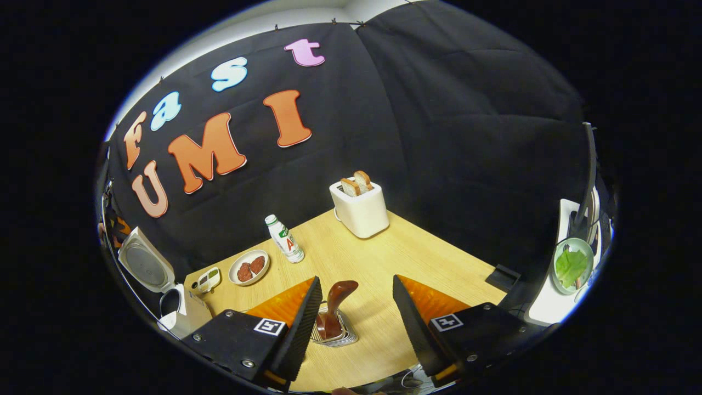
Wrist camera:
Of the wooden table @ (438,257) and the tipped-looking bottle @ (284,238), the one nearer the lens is the wooden table.
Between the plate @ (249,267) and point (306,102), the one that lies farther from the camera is point (306,102).
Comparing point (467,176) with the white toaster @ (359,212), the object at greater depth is point (467,176).
